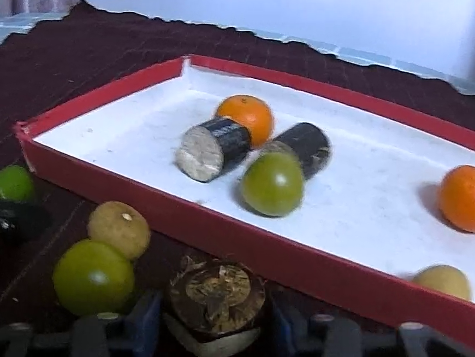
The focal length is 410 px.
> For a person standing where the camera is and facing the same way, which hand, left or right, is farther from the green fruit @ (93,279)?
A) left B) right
B
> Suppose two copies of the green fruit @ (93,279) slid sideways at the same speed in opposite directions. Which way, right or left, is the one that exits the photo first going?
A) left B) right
A
